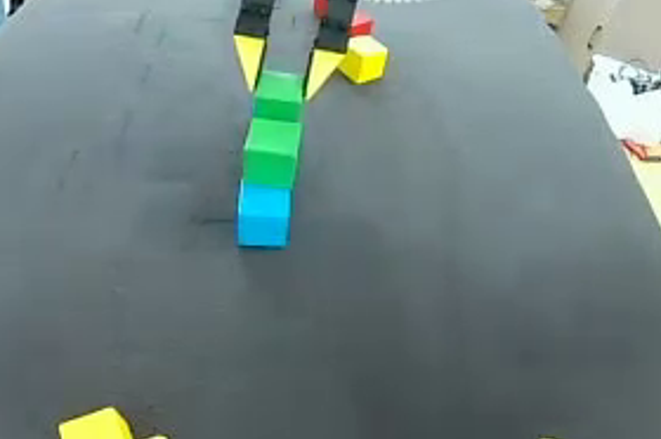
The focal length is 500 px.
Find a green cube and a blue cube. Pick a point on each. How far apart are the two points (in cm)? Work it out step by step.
Green cube: pixel (272, 142), depth ≈ 28.1 cm
Blue cube: pixel (263, 206), depth ≈ 29.0 cm
Difference in the image plane ≈ 3.7 cm
Depth difference = 29.0 − 28.1 = 0.9 cm
Straight-line distance = √(difference in the image plane² + depth difference²) = √(3.7² + 0.9²) = 3.8 cm
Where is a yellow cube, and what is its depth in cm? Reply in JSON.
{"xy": [95, 433], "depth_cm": 20.0}
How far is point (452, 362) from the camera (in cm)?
28.6
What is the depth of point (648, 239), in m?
0.38
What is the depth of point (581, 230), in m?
0.37
